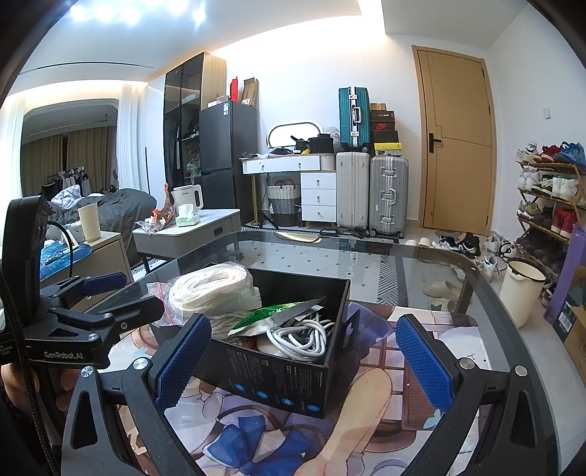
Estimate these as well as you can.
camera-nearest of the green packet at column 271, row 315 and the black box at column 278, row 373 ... the black box
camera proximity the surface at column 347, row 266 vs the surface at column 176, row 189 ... the surface at column 347, row 266
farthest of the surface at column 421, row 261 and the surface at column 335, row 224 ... the surface at column 335, row 224
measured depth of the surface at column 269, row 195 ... 2.36 metres
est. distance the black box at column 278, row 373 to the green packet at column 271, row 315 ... 0.05 metres
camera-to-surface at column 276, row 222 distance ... 2.39 metres
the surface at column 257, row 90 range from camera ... 2.21 metres
